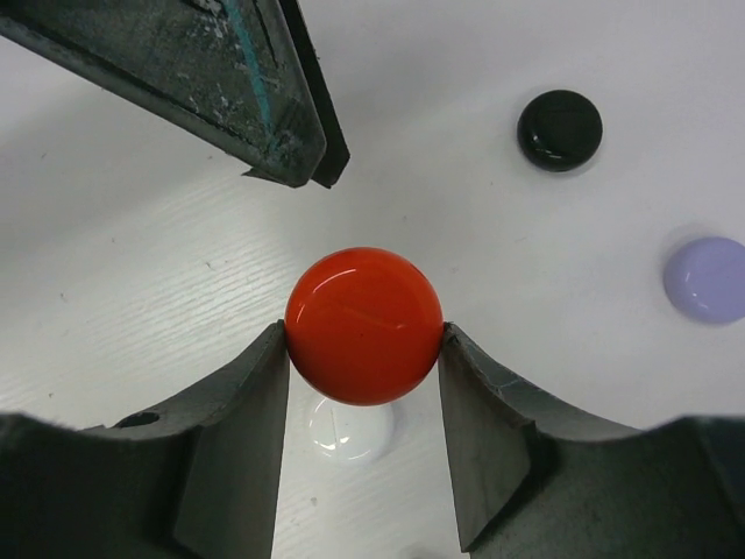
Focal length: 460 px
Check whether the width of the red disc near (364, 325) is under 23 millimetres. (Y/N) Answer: N
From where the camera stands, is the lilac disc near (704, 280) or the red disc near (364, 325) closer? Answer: The red disc is closer.
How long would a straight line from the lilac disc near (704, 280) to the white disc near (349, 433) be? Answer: About 21.2 centimetres, straight-line.
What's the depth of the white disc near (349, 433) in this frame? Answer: About 24.0 centimetres.
